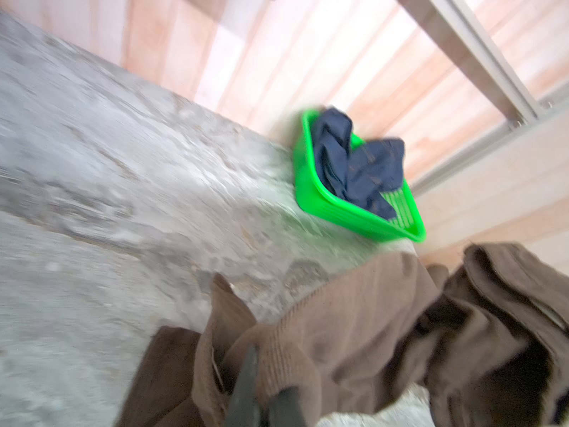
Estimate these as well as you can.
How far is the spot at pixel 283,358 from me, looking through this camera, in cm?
7.5 centimetres.

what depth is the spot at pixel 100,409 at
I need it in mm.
216 millimetres.

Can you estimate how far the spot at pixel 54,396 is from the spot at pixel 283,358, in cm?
27.8 centimetres.

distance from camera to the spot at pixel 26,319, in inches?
8.4 inches.

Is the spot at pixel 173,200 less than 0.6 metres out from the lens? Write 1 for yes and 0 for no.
1

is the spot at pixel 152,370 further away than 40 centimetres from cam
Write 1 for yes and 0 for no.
0

